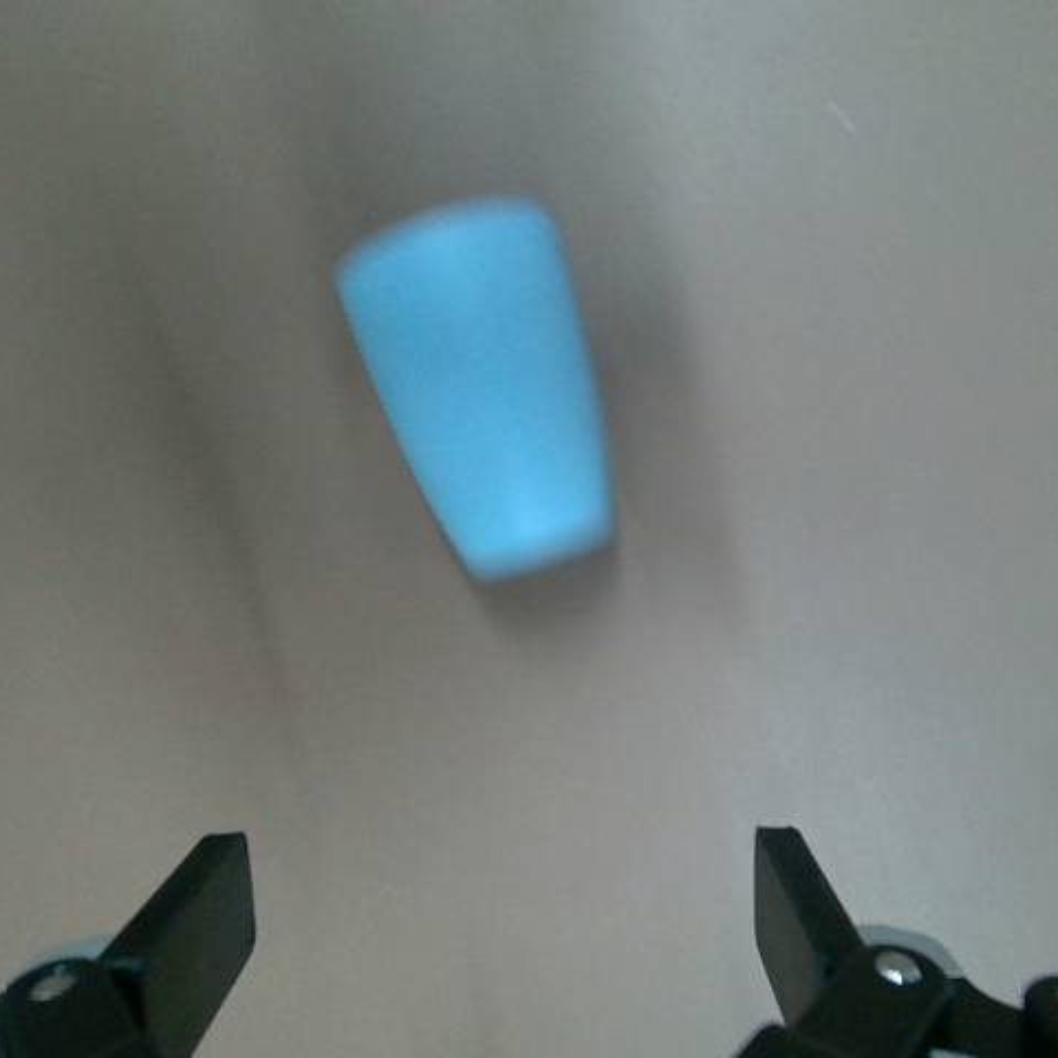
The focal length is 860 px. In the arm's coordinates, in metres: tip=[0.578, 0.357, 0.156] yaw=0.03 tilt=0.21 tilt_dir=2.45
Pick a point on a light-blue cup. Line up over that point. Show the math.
Light-blue cup: pixel (459, 296)
Where the gripper would land: (593, 699)
Gap right in the image: about -0.029 m
Gap up in the image: about 0.131 m
Image right, in the arm's axes = (cos(yaw), sin(yaw)) = (cos(0.03), sin(0.03)) = (1.000, 0.030)
Image up, in the arm's axes = (-sin(yaw), cos(yaw)) = (-0.030, 1.000)
Move = gap right * image right + gap up * image up = -0.029 * (1.000, 0.030) + 0.131 * (-0.030, 1.000) = (-0.033, 0.130) m
Target = tip + move = (0.578, 0.357) + (-0.033, 0.130) = (0.545, 0.487) m
Length of the move = sqrt((-0.033)^2 + 0.130^2) = 0.134 m
Lined up before moving (within 0.02 m)? 0.134 >= 0.02, so no
